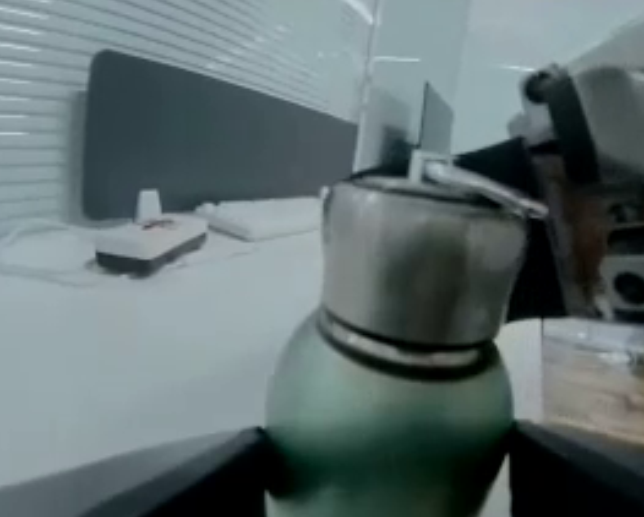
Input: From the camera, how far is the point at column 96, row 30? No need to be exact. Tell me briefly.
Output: It's 0.45 m away.
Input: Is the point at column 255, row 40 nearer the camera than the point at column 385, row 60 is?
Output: yep
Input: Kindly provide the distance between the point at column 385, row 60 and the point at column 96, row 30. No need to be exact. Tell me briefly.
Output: About 1.01 m.
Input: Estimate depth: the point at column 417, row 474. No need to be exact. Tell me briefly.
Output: Its depth is about 0.09 m.
